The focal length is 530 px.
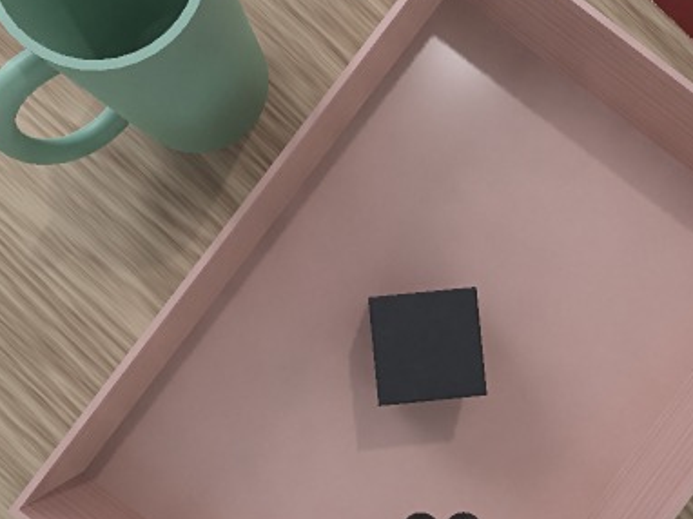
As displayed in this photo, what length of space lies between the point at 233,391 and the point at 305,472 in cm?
4.9

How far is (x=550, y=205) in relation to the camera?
0.777 ft

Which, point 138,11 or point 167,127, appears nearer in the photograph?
point 167,127

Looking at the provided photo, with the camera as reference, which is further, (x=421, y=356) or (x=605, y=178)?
(x=605, y=178)

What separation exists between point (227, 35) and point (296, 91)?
0.211ft

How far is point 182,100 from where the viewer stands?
0.638ft

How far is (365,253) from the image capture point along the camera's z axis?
0.240 m

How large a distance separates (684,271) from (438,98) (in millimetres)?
138

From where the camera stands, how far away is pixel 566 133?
239 mm

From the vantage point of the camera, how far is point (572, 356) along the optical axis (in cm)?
23.1

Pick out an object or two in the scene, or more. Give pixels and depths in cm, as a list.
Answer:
- tray (586,318): 23.2 cm
- mug (115,17): 23.2 cm
- cube (427,345): 19.5 cm

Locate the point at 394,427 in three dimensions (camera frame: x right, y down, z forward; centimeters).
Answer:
(2.2, 7.6, 23.3)

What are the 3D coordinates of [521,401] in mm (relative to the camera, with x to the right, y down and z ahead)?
(80, 65, 231)

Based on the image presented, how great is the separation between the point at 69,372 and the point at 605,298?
24.6 cm

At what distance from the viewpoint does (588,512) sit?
226 mm

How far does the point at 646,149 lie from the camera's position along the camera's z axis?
9.31 inches

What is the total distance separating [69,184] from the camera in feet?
0.830
